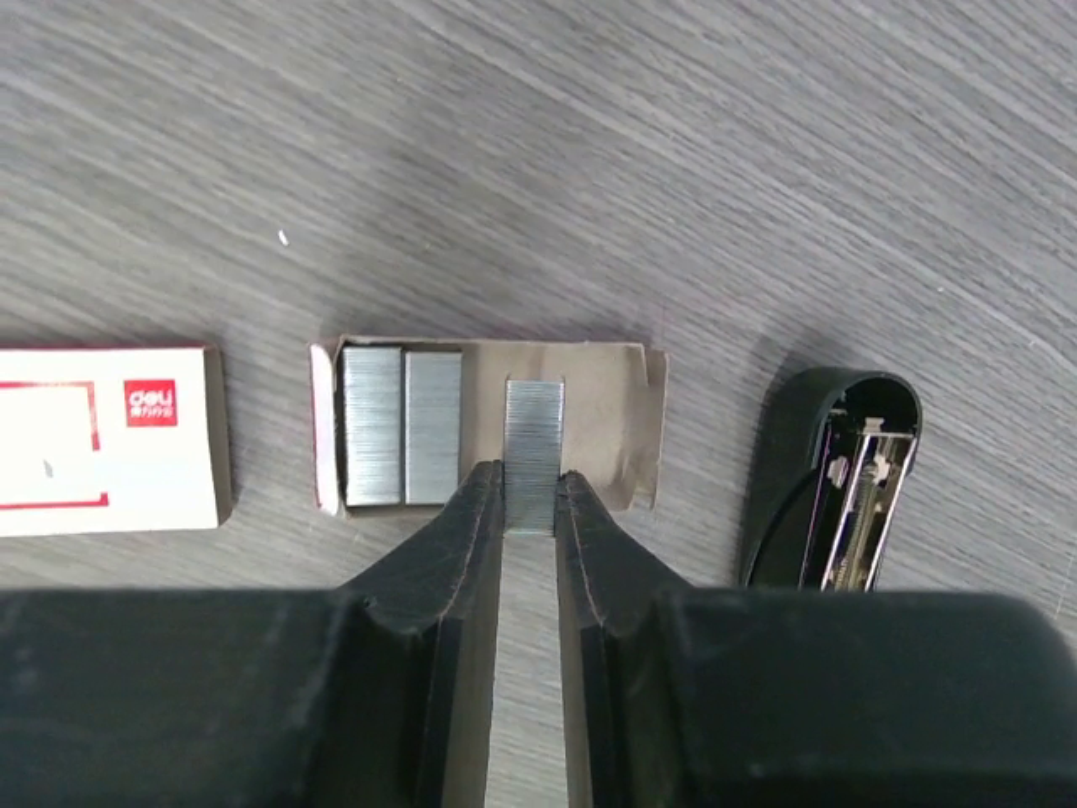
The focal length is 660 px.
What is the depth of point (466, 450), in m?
0.153
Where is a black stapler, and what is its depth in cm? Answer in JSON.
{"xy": [838, 430], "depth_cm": 14.4}
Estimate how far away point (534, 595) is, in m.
0.171
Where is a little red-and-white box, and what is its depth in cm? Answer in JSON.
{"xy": [113, 433], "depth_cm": 13.2}
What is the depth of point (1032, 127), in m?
0.162
